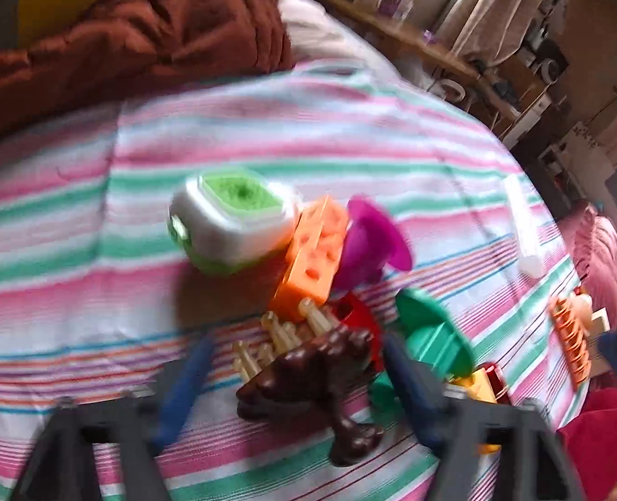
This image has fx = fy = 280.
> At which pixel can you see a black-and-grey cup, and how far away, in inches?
There isn't a black-and-grey cup in this view.
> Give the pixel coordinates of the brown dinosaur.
<316, 379>
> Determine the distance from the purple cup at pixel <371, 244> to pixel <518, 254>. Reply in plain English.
Straight-line distance, the purple cup at pixel <371, 244> to pixel <518, 254>: 9.8 in.
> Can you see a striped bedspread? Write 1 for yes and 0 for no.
1
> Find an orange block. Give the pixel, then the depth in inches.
<316, 255>, 5.3 in
